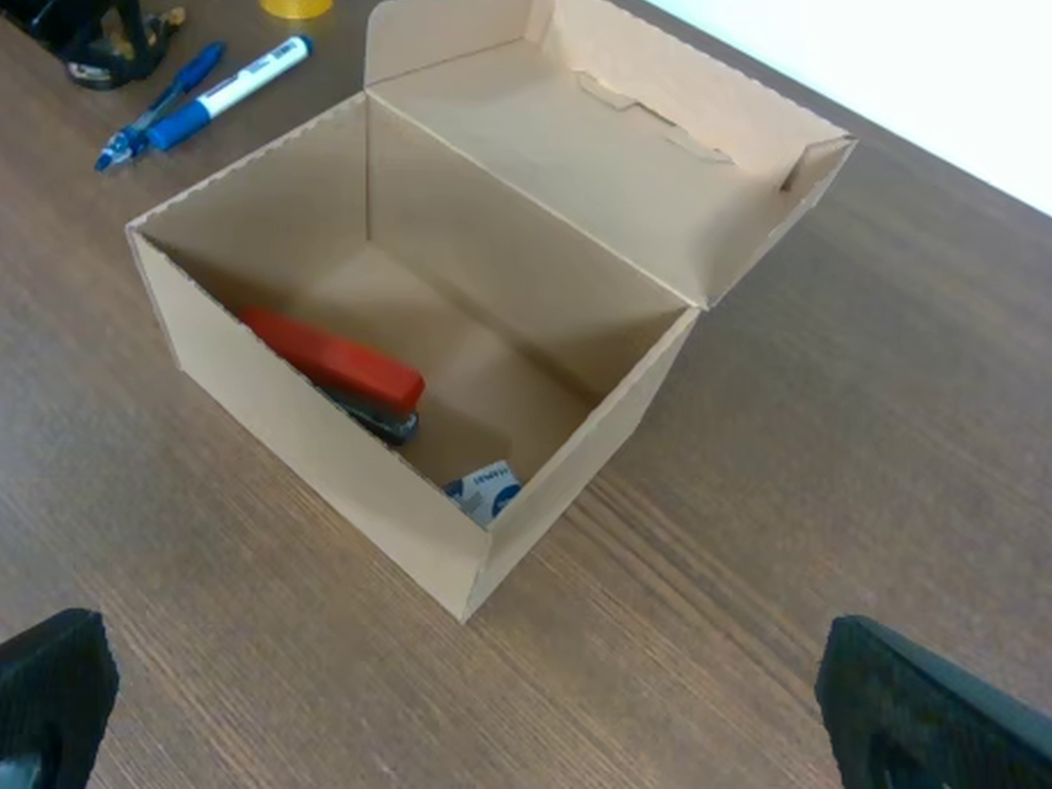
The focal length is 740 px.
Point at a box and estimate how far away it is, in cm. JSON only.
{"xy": [513, 213], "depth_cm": 33.9}
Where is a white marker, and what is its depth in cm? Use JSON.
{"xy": [229, 92], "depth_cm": 48.1}
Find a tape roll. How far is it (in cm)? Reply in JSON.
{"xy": [296, 1], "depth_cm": 54.6}
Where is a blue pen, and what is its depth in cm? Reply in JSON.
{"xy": [126, 145], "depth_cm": 45.0}
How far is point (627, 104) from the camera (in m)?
0.406
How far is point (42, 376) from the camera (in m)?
0.366
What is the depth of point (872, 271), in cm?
46.4
